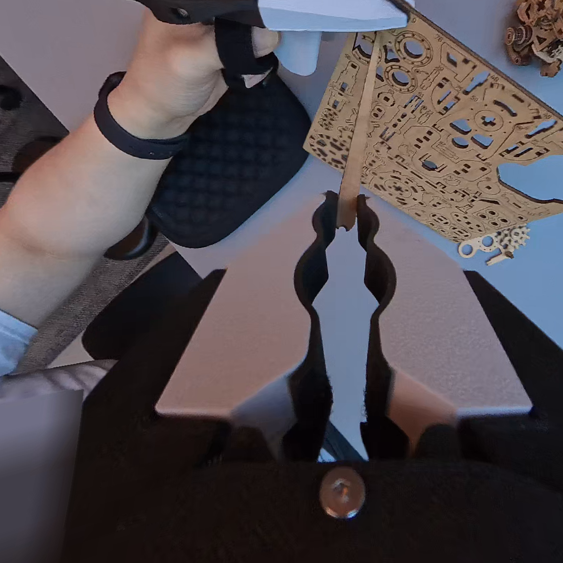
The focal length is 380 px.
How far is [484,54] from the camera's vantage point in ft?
0.916

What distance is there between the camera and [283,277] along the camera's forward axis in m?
0.095

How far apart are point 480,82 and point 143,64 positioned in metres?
0.193

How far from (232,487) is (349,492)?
1.6 centimetres

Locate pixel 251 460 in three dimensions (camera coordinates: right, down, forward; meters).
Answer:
(-0.004, 0.026, 0.063)

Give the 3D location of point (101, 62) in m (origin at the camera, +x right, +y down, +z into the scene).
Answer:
(-0.171, -0.217, 0.379)

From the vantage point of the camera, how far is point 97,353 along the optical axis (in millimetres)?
615

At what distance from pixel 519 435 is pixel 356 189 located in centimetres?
11.0

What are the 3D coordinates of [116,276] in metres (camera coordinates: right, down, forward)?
(-0.503, -0.037, 1.326)

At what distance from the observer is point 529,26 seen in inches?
9.46

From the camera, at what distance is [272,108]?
1.074 ft

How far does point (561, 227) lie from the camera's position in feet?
0.985

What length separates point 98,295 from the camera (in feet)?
4.462

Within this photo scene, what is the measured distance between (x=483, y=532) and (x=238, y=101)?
0.352 meters

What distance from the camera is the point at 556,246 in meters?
0.306

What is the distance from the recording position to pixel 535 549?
0.045m
